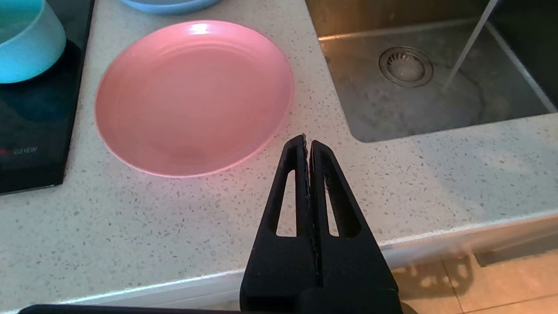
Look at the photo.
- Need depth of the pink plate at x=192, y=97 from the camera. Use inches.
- 13.5 inches
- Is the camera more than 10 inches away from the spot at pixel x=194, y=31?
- yes
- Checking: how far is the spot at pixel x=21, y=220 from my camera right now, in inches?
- 10.7 inches
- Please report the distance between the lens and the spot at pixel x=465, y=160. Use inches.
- 11.9 inches
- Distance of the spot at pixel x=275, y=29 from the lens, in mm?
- 390 millimetres
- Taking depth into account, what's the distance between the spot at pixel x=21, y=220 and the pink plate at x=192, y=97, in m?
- 0.204 metres
